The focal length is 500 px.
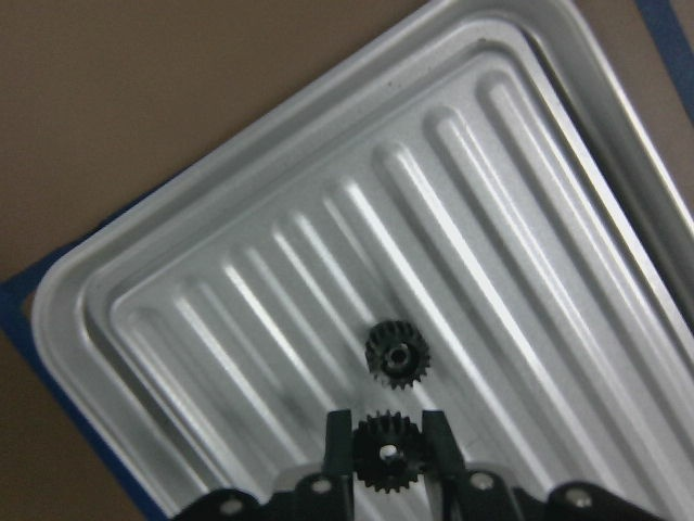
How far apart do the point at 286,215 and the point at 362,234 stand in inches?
1.04

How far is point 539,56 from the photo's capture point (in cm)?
16.4

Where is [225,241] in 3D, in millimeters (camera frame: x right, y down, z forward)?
(-42, -6, 170)

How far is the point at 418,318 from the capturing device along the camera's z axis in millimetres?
176

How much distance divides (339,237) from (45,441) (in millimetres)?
129

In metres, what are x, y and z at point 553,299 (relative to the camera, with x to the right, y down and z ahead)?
(0.071, 0.013, 0.176)

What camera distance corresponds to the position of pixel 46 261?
0.171 m

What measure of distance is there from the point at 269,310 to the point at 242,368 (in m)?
0.023

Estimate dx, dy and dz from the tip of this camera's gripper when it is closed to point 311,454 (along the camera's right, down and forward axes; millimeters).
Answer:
(-25, 12, 22)

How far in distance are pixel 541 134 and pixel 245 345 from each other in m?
0.123

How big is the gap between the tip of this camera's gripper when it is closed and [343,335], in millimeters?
38

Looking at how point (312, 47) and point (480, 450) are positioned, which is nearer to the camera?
point (312, 47)

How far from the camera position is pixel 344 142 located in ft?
0.547

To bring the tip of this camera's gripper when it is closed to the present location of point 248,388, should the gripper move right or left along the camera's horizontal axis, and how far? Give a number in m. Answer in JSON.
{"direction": "left", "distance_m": 0.047}

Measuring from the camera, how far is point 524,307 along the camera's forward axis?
17.6 cm

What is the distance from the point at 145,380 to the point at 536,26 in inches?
6.93

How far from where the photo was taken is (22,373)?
0.578 ft

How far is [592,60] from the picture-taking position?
0.159m

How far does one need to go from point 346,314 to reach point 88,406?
0.090 metres

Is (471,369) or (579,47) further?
(471,369)

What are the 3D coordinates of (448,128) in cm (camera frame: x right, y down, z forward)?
(3.3, -4.4, 16.7)

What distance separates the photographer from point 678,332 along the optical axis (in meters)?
0.179

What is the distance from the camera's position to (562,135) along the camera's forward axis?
16.8 centimetres

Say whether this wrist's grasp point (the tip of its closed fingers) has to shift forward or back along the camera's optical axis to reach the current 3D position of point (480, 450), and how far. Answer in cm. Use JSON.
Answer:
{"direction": "forward", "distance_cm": 2.4}
